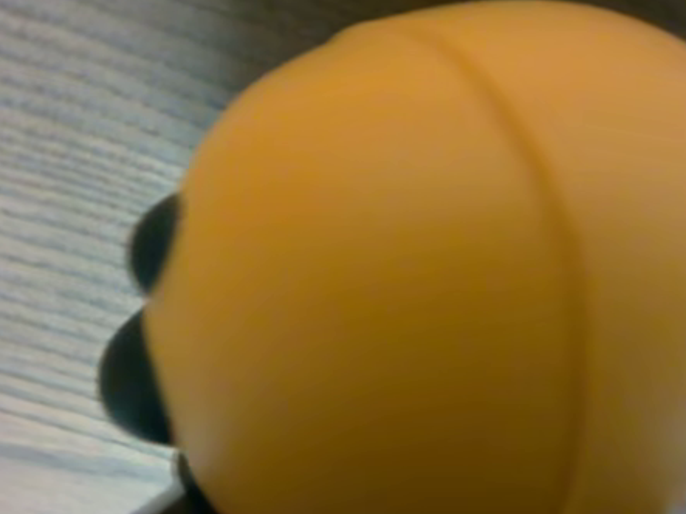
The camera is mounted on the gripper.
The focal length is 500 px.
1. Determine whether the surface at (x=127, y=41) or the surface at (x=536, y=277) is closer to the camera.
Of the surface at (x=127, y=41) and the surface at (x=536, y=277), the one in front from the camera's view is the surface at (x=536, y=277).
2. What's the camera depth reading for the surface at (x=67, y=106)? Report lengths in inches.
The range from the camera to the surface at (x=67, y=106) is 3.7 in.
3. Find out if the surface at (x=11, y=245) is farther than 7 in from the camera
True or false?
false
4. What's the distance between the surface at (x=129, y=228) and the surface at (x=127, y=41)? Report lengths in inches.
distance from the surface at (x=129, y=228) to the surface at (x=127, y=41) is roughly 1.4 in
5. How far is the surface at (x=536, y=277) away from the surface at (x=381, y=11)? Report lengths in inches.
Measured point to point, the surface at (x=536, y=277) and the surface at (x=381, y=11) are 2.0 in apart.
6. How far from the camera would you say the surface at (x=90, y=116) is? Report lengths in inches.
Looking through the camera, the surface at (x=90, y=116) is about 3.7 in away.
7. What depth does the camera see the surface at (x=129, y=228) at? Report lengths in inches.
The z-distance from the camera to the surface at (x=129, y=228) is 4.1 in.
